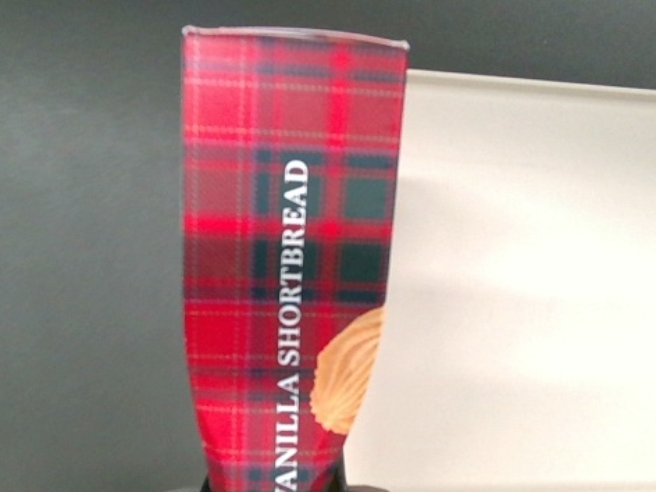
Operator: Find the red cookie box and give the pixel.
Robot: [285, 280]
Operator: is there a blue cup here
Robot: No.
